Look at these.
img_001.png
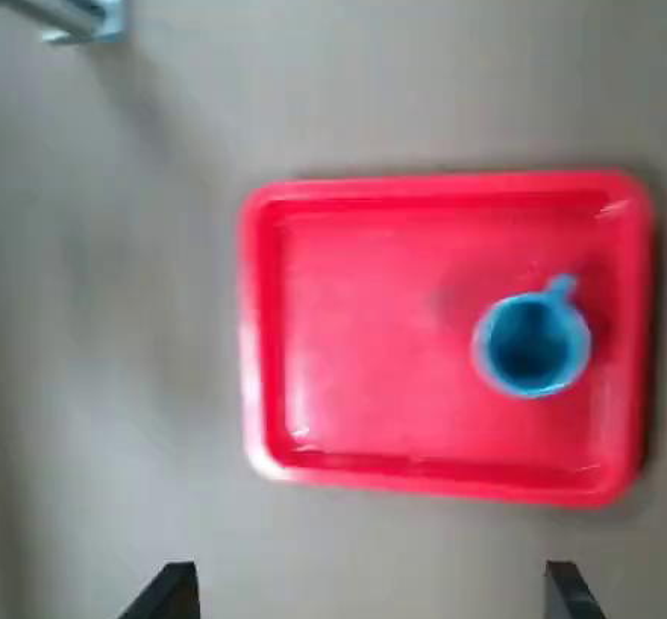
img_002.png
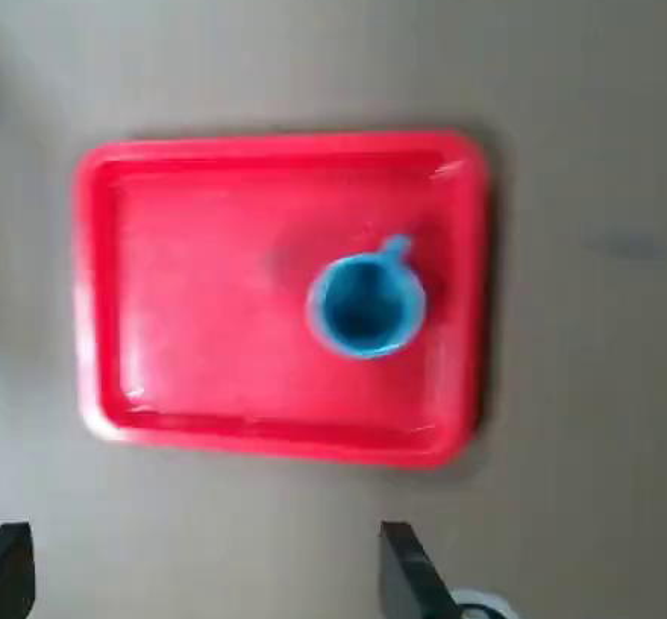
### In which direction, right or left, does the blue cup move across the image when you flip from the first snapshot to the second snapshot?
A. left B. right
A

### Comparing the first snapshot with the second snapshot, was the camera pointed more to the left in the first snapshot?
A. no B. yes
B

